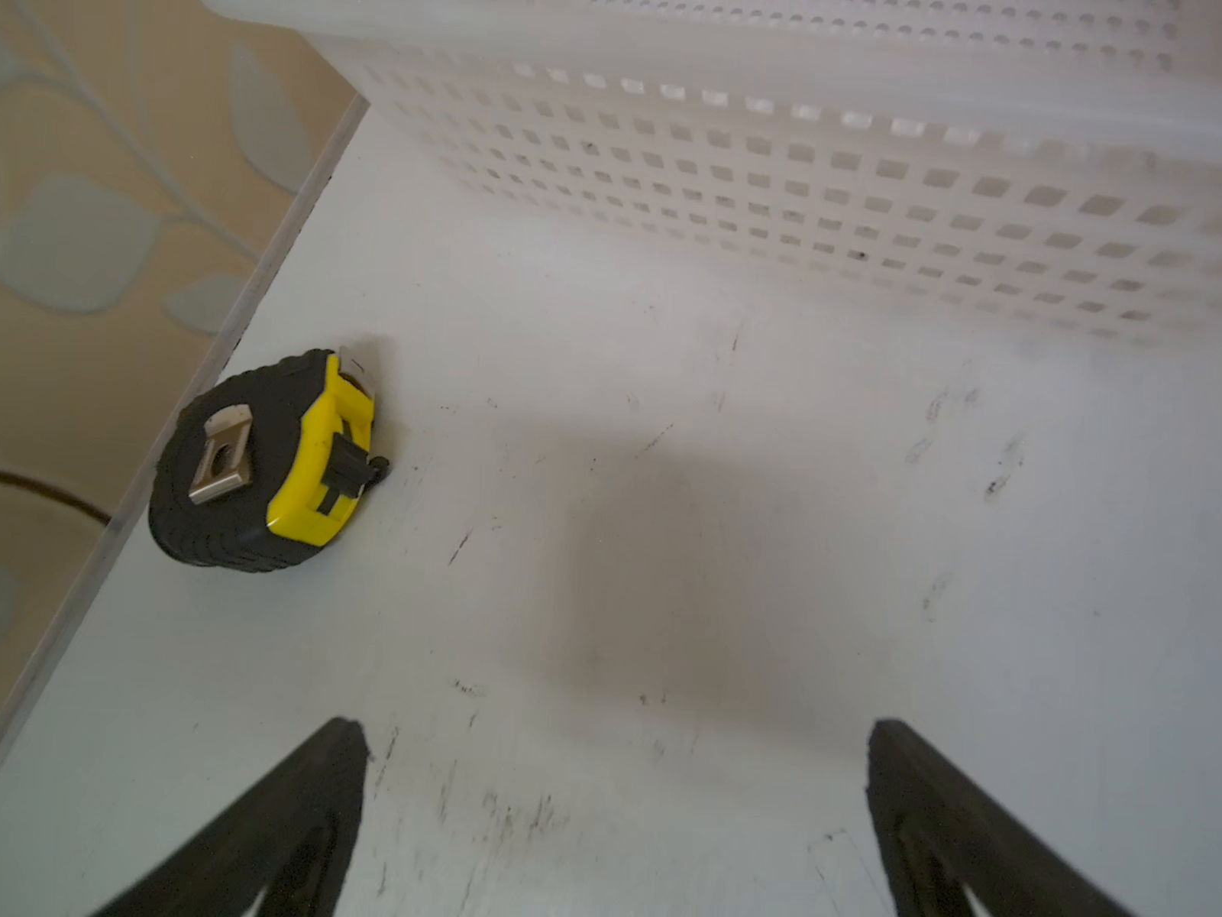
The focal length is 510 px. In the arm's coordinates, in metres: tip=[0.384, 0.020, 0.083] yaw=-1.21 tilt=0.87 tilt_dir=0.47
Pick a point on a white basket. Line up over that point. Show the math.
White basket: at (1065, 179)
Going straight down, the gripper lands at: (644, 727)
Offset right in the picture ≈ 0.096 m
Offset up in the picture ≈ 0.098 m
Picture right, in the arm's axes = (cos(yaw), sin(yaw)) = (cos(-1.21), sin(-1.21)) = (0.353, -0.936)
Picture up, in the arm's axes = (-sin(yaw), cos(yaw)) = (0.936, 0.353)
Move = offset right * picture right + offset up * picture up = 0.096 * (0.353, -0.936) + 0.098 * (0.936, 0.353) = (0.126, -0.055) m
Target = tip + move = (0.384, 0.020) + (0.126, -0.055) = (0.510, -0.035) m
Distance to move = sqrt(0.126^2 + (-0.055)^2) = 0.137 m
Lined up to begin with (within 0.02 m)? 0.137 >= 0.02, so no
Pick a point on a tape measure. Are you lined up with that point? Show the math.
Tape measure: at (265, 469)
Going straight down, the gripper lands at: (644, 727)
Offset right in the picture ≈ -0.124 m
Offset up in the picture ≈ 0.076 m
Picture right, in the arm's axes = (cos(yaw), sin(yaw)) = (cos(-1.21), sin(-1.21)) = (0.353, -0.936)
Picture up, in the arm's axes = (-sin(yaw), cos(yaw)) = (0.936, 0.353)
Move = offset right * picture right + offset up * picture up = -0.124 * (0.353, -0.936) + 0.076 * (0.936, 0.353) = (0.027, 0.143) m
Target = tip + move = (0.384, 0.020) + (0.027, 0.143) = (0.411, 0.163) m
Distance to move = sqrt(0.027^2 + 0.143^2) = 0.146 m
Lined up (within 0.02 m)? 0.146 >= 0.02, so no
